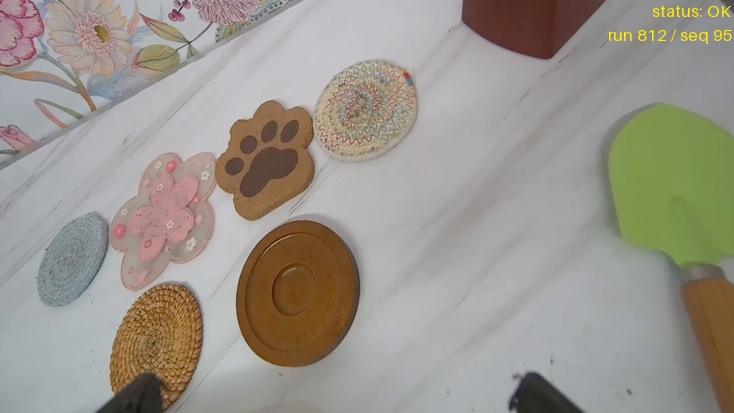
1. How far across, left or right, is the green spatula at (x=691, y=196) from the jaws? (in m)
Should be 0.219 metres right.
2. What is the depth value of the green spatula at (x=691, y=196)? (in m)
0.218 metres from the camera.
